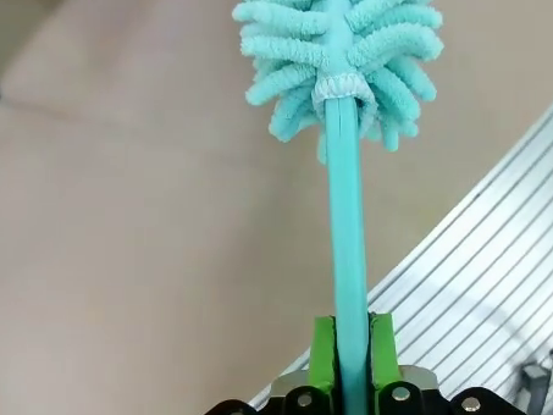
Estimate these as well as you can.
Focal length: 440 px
distance from camera to the surface at column 83, row 1 (mm) = 354
the surface at column 266, row 150 → the surface at column 498, row 104 length (mm) = 226
the surface at column 266, row 150 depth (from camera) (mm) = 384
camera-to-surface at column 314, row 219 distance (mm) = 397
the surface at column 293, row 98/the surface at column 67, row 59 closer to camera = surface at column 293, row 98
